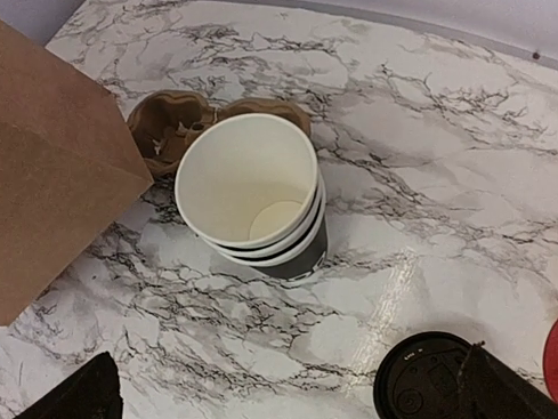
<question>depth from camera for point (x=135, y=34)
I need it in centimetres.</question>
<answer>It's about 56.1 centimetres away.</answer>
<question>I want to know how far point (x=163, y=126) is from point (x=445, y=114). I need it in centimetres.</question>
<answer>~31.6 centimetres</answer>
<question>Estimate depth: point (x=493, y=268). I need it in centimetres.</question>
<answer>It's 30.4 centimetres away.</answer>
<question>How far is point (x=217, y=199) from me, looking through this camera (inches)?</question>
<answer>Point (x=217, y=199) sits about 10.9 inches away.</answer>
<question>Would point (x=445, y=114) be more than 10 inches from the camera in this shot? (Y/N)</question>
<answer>Y.</answer>
